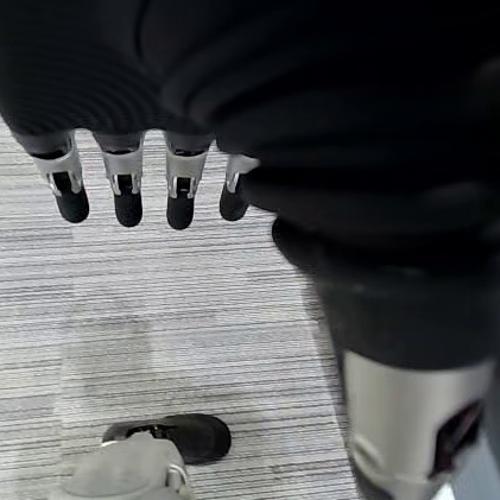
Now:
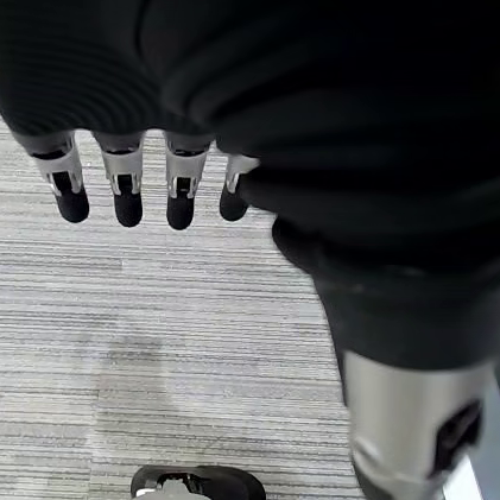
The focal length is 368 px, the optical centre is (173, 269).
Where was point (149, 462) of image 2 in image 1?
[118, 420]
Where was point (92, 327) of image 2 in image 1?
[47, 299]
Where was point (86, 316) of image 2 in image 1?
[40, 289]
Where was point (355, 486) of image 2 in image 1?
[314, 415]
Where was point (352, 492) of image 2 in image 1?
[310, 420]
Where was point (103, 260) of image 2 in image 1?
[53, 230]
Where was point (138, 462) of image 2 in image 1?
[107, 422]
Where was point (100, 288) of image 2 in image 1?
[52, 259]
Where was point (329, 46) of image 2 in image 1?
on the gripper
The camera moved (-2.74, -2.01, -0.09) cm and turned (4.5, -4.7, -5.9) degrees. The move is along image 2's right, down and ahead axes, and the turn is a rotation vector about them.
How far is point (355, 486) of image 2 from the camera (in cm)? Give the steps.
In image 1: (314, 415)
Lens distortion: small
With the camera's turn undone = (314, 415) rotated by (-4.5, 4.7, 5.9) degrees = (337, 472)
Disparity in x = 337 - 355 = -18 px
Pixels from centre = 337 - 173 = 164 px
Depth = (focal length · move right - pixels from centre · move ahead) / disparity = (368 · (-2.74) - 164 · (-0.09)) / (-18) = (-1008.32 - (-14.76)) / (-18) = -993.56 / (-18) = 55.2 cm
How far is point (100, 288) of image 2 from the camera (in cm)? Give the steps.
In image 1: (52, 259)
Lens distortion: small
With the camera's turn undone = (52, 259) rotated by (-4.5, 4.7, 5.9) degrees = (85, 277)
Disparity in x = 85 - 100 = -15 px
Pixels from centre = 85 - 173 = -88 px
Depth = (focal length · move right - pixels from centre · move ahead) / disparity = (368 · (-2.74) - (-88) · (-0.09)) / (-15) = (-1008.32 - 7.92) / (-15) = -1016.24 / (-15) = 67.7 cm
